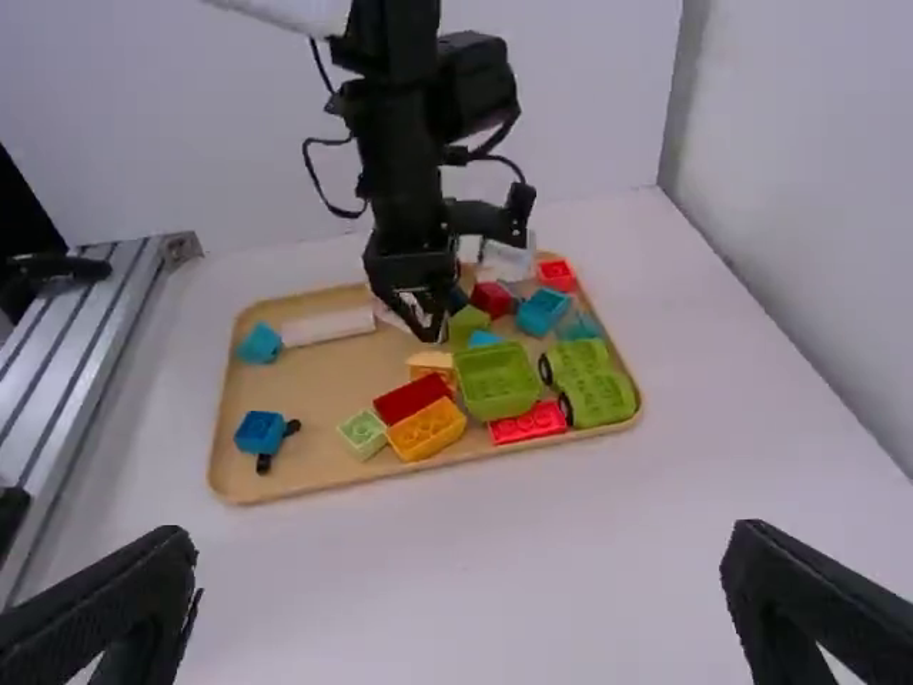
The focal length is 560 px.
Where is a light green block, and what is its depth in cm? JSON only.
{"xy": [363, 431], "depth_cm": 47.4}
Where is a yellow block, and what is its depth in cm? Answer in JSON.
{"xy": [420, 435], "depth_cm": 46.6}
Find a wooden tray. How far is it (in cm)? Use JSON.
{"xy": [318, 384], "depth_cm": 54.5}
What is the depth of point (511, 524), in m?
0.42
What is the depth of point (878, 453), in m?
0.44
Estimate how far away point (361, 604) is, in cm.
38.9
